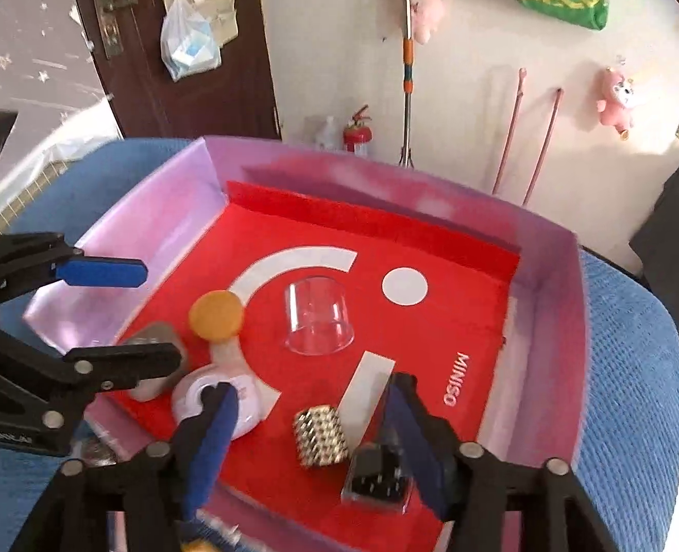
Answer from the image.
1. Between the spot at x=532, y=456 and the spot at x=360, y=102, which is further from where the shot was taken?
The spot at x=360, y=102, it's more distant.
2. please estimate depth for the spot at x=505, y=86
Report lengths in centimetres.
It's about 89.6 centimetres away.
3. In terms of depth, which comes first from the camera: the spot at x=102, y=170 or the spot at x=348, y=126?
The spot at x=102, y=170 is nearer.
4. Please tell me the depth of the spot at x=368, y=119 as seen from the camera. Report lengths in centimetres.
Roughly 127.4 centimetres.
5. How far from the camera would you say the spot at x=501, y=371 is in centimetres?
Close to 17.9 centimetres.
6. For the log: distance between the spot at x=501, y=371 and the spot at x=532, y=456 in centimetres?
Around 6.6 centimetres, point to point.
